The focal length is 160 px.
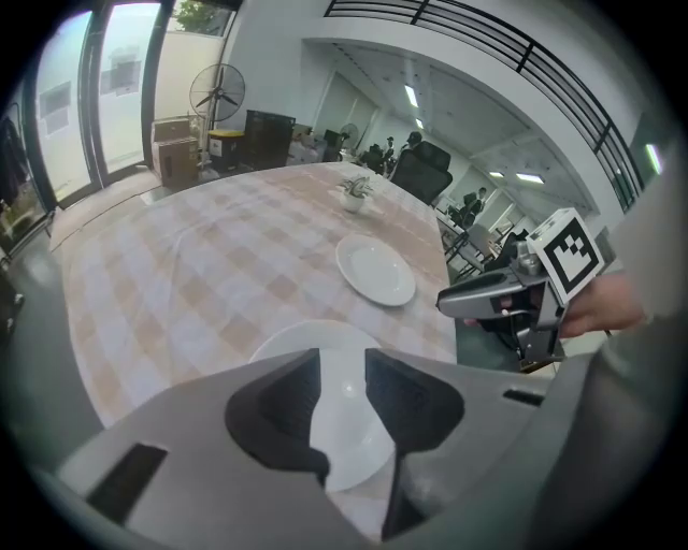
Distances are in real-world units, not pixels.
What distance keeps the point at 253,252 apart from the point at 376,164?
385.6 centimetres

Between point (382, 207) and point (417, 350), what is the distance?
0.437m

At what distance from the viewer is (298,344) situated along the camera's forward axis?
0.141 meters

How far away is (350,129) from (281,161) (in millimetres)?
3437

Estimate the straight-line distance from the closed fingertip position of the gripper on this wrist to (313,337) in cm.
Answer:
5.5

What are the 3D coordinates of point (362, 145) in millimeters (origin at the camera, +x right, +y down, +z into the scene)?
(919, -4902, 5393)

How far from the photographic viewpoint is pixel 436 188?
121.6 cm

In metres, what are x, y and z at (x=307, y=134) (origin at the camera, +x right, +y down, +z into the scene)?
(-0.752, -3.237, 3.155)

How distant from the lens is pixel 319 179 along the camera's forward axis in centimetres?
47.7

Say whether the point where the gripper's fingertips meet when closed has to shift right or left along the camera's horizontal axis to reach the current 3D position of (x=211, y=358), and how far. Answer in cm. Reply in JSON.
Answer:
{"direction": "left", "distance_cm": 12.4}

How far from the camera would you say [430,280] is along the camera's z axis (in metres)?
0.323

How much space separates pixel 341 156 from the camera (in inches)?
153.96

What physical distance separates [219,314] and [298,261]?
0.121 metres

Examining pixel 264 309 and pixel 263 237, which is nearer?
pixel 264 309

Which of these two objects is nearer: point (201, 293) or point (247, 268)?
point (201, 293)

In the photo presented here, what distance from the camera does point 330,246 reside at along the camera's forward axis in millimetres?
272

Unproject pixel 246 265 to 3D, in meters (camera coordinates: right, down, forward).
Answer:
(-0.118, -0.005, 0.189)

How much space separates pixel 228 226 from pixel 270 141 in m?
2.652

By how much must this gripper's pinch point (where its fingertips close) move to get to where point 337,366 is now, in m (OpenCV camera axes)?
(-0.010, 0.044, 0.036)

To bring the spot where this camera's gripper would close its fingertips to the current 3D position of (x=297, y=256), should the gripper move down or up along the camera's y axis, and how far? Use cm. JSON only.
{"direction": "up", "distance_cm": 7.3}

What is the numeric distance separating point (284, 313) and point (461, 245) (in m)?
2.066

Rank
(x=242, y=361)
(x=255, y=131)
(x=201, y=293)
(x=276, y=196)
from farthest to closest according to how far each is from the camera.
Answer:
(x=255, y=131)
(x=276, y=196)
(x=201, y=293)
(x=242, y=361)

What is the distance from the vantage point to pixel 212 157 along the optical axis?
5.106 ft

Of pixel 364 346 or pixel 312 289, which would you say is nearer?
pixel 364 346

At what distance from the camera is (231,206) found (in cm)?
25.0

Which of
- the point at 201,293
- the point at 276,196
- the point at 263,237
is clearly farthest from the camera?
the point at 276,196

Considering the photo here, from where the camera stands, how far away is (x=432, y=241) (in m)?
0.484
